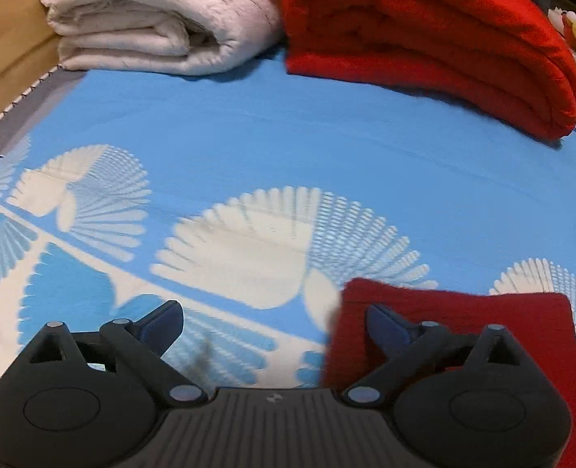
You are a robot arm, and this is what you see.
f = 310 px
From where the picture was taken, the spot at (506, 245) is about 0.271m away.
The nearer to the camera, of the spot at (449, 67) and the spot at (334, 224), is the spot at (334, 224).
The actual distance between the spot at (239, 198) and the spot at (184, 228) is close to 0.061m.
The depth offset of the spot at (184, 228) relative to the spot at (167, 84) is -0.160m.
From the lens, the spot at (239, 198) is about 0.297m away.
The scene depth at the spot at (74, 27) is 0.406m.
